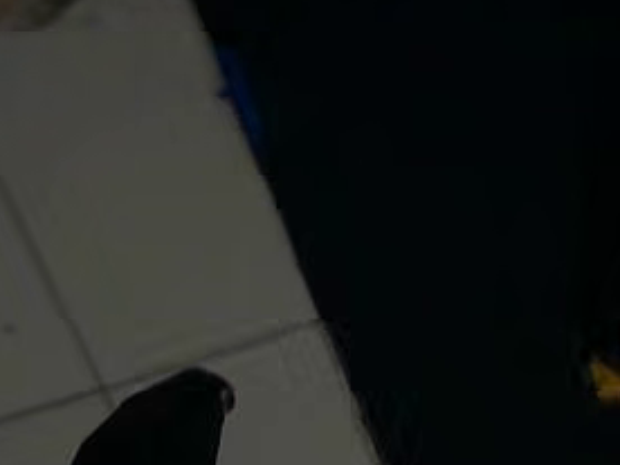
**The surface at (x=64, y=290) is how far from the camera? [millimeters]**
797 mm

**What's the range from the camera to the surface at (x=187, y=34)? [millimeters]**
673 mm

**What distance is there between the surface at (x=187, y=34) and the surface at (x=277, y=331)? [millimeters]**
237 mm

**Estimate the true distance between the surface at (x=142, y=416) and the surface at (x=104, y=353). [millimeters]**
727 mm

